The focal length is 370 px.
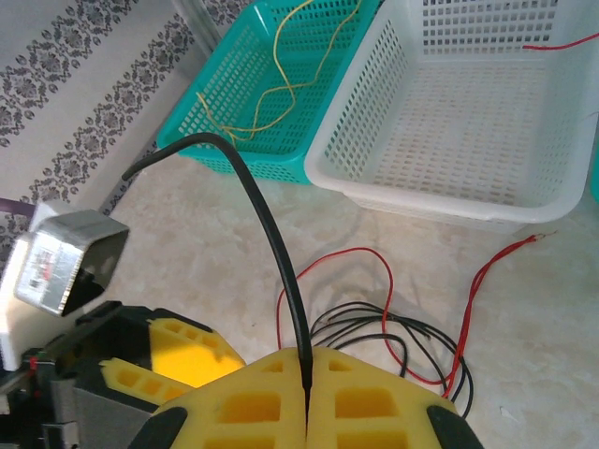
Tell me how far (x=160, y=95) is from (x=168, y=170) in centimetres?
22.1

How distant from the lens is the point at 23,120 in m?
0.591

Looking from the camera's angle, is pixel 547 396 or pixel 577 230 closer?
pixel 547 396

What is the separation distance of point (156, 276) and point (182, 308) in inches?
3.19

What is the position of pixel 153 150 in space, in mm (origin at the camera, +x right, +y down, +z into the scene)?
(-321, -172, 807)

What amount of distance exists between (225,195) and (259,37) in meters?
0.319

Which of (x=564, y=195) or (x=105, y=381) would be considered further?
(x=564, y=195)

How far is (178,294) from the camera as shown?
0.527 metres

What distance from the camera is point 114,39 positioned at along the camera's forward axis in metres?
0.681

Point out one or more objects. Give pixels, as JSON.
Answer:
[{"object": "black cable", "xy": [277, 249]}]

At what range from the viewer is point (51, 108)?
2.040ft

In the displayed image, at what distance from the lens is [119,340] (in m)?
0.212

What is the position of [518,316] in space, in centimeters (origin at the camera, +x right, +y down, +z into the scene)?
(21.7, 8.8, 36.3)

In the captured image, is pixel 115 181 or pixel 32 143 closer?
pixel 32 143

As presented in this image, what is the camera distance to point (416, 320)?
0.393 metres

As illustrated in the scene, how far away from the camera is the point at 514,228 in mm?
379

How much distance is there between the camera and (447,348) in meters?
0.372

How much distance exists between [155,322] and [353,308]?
0.260 metres
